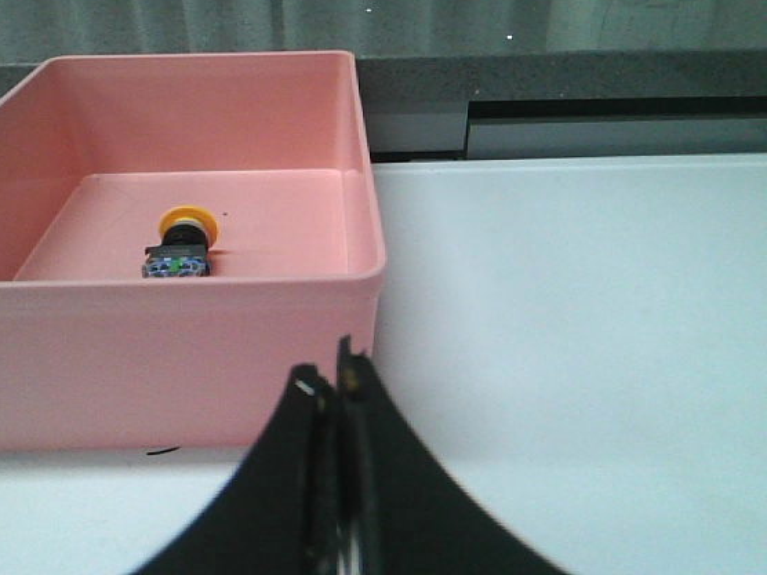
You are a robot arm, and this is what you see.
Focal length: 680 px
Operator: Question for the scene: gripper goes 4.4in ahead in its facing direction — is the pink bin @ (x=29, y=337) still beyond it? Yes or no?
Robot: Yes
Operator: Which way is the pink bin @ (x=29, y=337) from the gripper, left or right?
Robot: Left
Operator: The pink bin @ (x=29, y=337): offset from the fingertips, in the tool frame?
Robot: 4.9in left / 2.7in down / 5.8in forward
